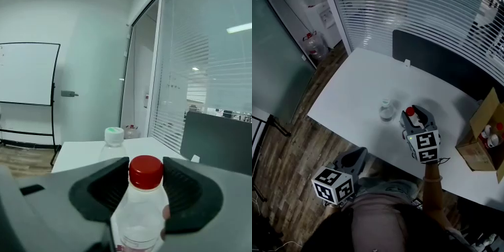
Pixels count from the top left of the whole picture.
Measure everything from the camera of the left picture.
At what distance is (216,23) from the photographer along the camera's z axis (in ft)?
0.71

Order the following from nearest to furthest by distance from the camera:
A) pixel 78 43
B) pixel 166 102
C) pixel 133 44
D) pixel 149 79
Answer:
1. pixel 166 102
2. pixel 78 43
3. pixel 133 44
4. pixel 149 79

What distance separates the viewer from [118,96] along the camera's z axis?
1618mm

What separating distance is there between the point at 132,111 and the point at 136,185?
192.9cm

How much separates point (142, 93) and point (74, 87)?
126.6 cm

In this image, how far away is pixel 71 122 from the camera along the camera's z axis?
4.796 ft

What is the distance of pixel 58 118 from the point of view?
4.550 ft

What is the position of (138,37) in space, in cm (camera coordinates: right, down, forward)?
(19.9, -183.1, 162.8)

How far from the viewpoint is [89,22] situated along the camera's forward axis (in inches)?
42.36

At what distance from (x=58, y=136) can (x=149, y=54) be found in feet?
7.59

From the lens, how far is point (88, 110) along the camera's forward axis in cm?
150.5

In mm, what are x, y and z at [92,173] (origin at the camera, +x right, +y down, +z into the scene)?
(-25, 35, 74)

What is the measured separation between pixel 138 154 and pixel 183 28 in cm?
86.0

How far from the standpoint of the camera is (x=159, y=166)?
0.11 metres

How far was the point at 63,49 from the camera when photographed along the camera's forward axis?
3.671 ft

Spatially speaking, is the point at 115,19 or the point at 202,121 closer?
the point at 202,121

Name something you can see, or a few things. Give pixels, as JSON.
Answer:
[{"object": "red-capped bottle", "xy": [142, 207]}]

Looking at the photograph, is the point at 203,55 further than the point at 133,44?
No
